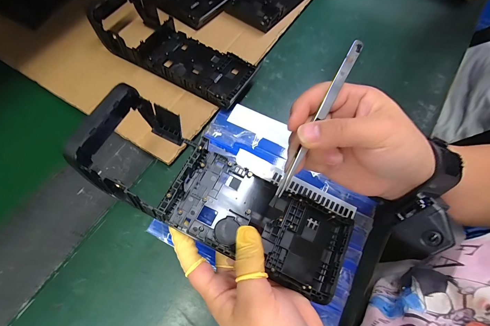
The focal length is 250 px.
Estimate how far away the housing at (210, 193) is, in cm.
20.1
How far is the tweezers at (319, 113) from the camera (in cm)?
18.7
